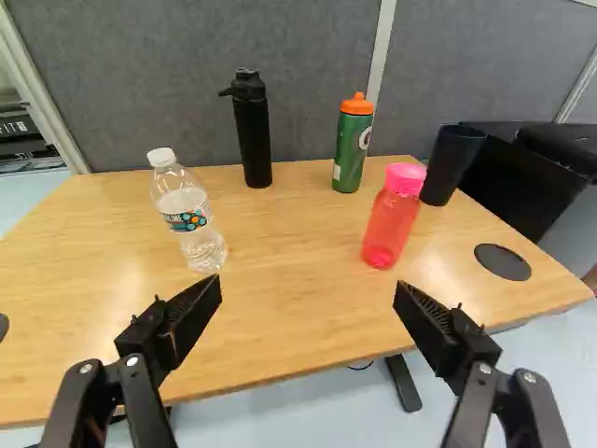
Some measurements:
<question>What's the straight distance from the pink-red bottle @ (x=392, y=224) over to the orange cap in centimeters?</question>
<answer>28.2 cm</answer>
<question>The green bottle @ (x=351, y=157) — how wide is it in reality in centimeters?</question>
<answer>7.3 cm</answer>
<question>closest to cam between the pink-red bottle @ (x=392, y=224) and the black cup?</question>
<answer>the pink-red bottle</answer>
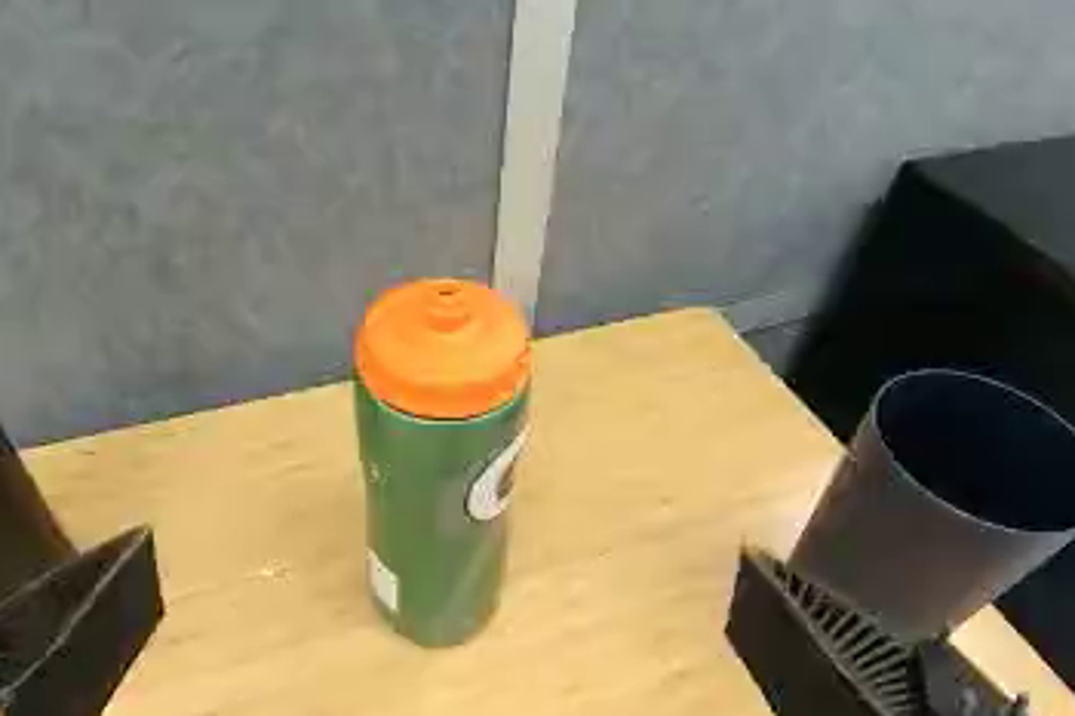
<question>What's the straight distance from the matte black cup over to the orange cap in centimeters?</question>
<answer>20.8 cm</answer>
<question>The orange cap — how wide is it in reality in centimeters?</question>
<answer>6.8 cm</answer>
